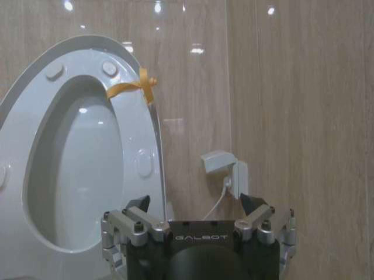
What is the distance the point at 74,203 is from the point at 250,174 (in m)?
0.521

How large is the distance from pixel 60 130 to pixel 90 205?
152 millimetres

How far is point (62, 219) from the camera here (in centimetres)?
41.8

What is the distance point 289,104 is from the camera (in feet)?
1.433

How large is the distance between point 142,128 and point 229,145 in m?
0.401

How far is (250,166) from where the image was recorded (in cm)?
64.6

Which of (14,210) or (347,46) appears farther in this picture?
(14,210)

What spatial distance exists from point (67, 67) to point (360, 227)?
2.036 feet

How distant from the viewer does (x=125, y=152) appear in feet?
1.297

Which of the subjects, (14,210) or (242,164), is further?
(242,164)

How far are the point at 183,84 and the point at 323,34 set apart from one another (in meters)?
0.469

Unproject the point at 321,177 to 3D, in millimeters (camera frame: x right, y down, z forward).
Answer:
(254, 47, 354)

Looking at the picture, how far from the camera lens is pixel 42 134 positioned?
1.332 ft

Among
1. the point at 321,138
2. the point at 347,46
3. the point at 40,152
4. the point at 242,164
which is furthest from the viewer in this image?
the point at 242,164

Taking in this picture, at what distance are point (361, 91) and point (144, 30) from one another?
679 millimetres

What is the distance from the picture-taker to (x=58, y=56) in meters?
0.472

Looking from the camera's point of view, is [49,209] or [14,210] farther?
[49,209]

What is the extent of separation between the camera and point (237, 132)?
2.380 ft

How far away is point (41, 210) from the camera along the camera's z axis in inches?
15.56

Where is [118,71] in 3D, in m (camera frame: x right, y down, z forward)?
(-0.171, -0.133, 0.454)

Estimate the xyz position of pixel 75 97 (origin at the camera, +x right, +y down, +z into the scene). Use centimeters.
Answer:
(-27.7, -8.7, 45.7)

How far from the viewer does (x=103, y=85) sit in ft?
1.451

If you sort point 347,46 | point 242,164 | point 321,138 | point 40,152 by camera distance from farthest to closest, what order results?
point 242,164 → point 40,152 → point 321,138 → point 347,46
